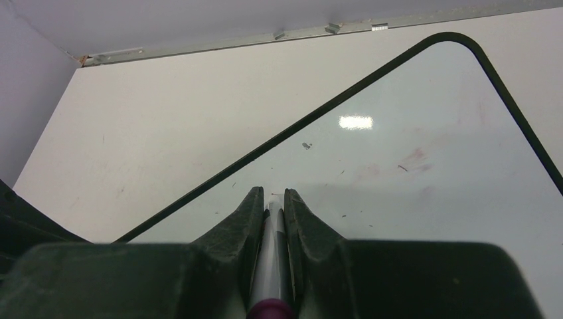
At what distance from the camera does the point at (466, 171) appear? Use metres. 0.195m.
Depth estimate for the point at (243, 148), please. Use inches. 16.7in.
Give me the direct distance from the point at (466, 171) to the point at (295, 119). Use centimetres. 25.4cm.
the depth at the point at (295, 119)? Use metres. 0.417m.
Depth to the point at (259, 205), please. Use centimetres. 12.2cm.
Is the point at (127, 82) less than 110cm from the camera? Yes.
